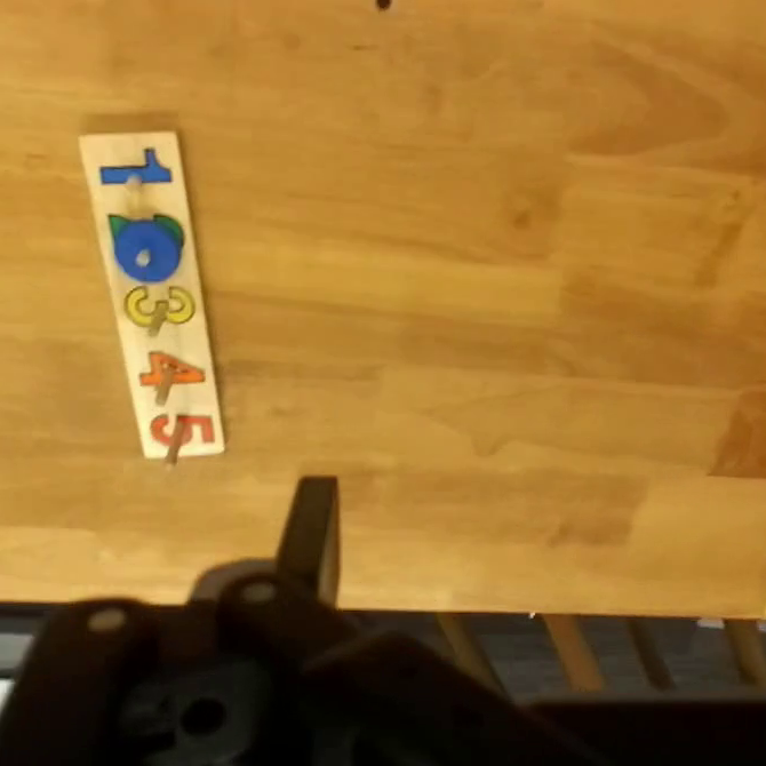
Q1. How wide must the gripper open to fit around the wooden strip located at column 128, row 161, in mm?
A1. Somewhere near 56 millimetres.

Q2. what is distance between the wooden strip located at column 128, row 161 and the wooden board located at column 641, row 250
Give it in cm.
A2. About 32.5 centimetres, straight-line.

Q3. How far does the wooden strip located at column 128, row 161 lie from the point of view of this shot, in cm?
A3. 48.7 centimetres or so.

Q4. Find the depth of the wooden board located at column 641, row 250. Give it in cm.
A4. 55.3 centimetres or so.

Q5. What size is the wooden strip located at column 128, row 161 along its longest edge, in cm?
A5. Roughly 21.7 centimetres at its longest.

